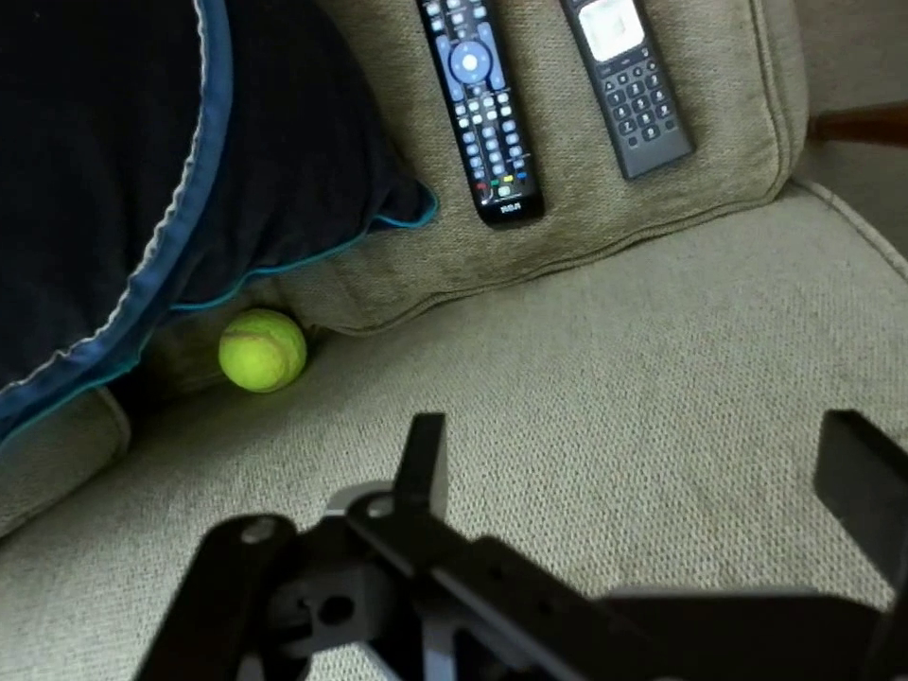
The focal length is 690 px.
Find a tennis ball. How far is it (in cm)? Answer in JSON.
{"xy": [263, 348], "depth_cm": 52.0}
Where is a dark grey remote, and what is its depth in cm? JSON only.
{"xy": [612, 31], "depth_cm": 43.8}
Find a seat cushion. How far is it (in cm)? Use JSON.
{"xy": [634, 379], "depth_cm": 37.2}
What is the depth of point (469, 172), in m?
0.475
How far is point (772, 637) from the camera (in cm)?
8.8
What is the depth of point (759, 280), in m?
0.409
